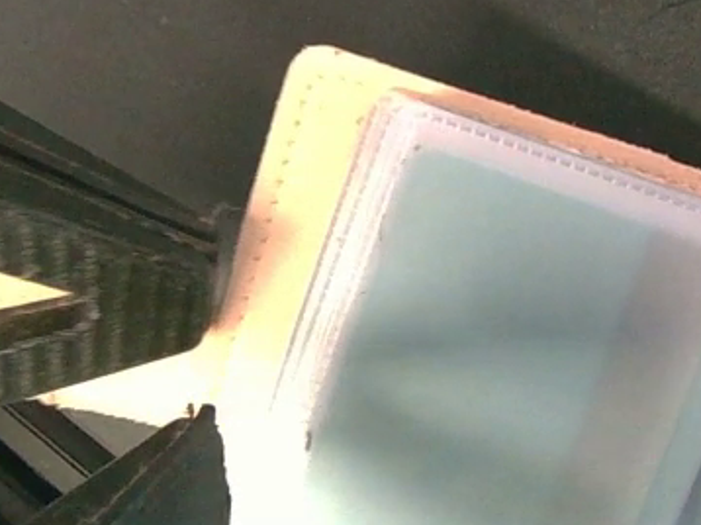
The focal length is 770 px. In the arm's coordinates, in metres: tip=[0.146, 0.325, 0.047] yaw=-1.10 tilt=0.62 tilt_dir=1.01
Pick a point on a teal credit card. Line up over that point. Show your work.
Teal credit card: at (500, 345)
Where the gripper would land: (514, 426)
Offset right in the picture: about -0.001 m
Offset up in the picture: about 0.012 m
Picture right, in the arm's axes = (cos(yaw), sin(yaw)) = (cos(-1.10), sin(-1.10)) = (0.454, -0.891)
Picture up, in the arm's axes = (-sin(yaw), cos(yaw)) = (0.891, 0.454)
Move = offset right * picture right + offset up * picture up = -0.001 * (0.454, -0.891) + 0.012 * (0.891, 0.454) = (0.010, 0.006) m
Goal = tip + move = (0.146, 0.325) + (0.010, 0.006) = (0.156, 0.331) m
Distance to move = sqrt(0.010^2 + 0.006^2) = 0.012 m
Already lined up (within 0.02 m)? 0.012 < 0.02, so yes
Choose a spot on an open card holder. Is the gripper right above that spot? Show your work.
Open card holder: at (324, 140)
Where the gripper would land: (514, 426)
Offset right in the picture: about -0.025 m
Offset up in the picture: about 0.042 m
Picture right, in the arm's axes = (cos(yaw), sin(yaw)) = (cos(-1.10), sin(-1.10)) = (0.454, -0.891)
Picture up, in the arm's axes = (-sin(yaw), cos(yaw)) = (0.891, 0.454)
Move = offset right * picture right + offset up * picture up = -0.025 * (0.454, -0.891) + 0.042 * (0.891, 0.454) = (0.026, 0.041) m
Goal = tip + move = (0.146, 0.325) + (0.026, 0.041) = (0.172, 0.366) m
Distance to move = sqrt(0.026^2 + 0.041^2) = 0.049 m
Lined up (within 0.02 m)? 0.049 >= 0.02, so no
